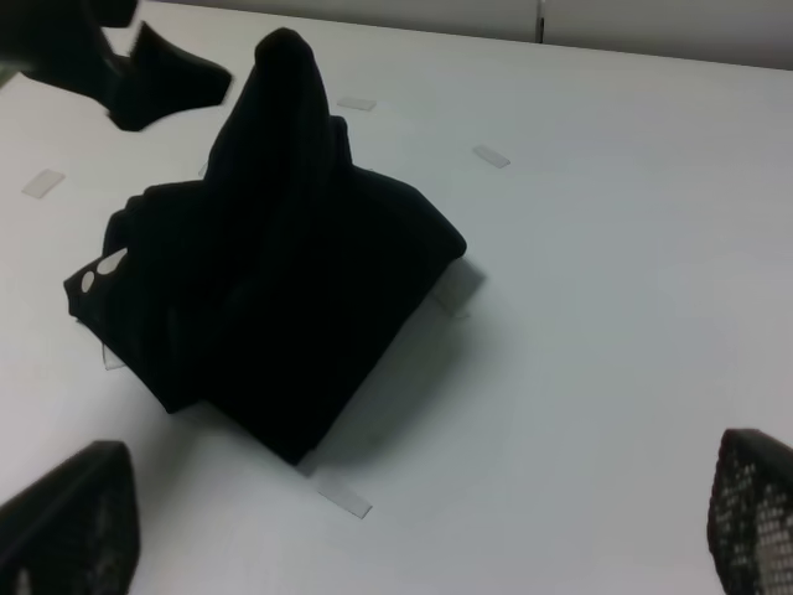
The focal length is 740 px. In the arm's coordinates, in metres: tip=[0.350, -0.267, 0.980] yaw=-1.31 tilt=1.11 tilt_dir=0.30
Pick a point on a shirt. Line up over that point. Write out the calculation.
Shirt: pixel (274, 260)
Where the gripper would land: below the image
Error right in the image ≈ -0.096 m
Error up in the image ≈ 0.264 m
Image right, in the arm's axes = (cos(yaw), sin(yaw)) = (cos(-1.31), sin(-1.31)) = (0.258, -0.966)
Image up, in the arm's axes = (-sin(yaw), cos(yaw)) = (0.966, 0.258)
Move = error right · image right + error up · image up = -0.096 · (0.258, -0.966) + 0.264 · (0.966, 0.258) = (0.230, 0.161) m
Goal = tip + move = (0.350, -0.267) + (0.230, 0.161) = (0.580, -0.106) m
Length of the move = √(0.230² + 0.161²) = 0.281 m
Lined up already (within 0.02 m)? 0.281 ≥ 0.02, so no
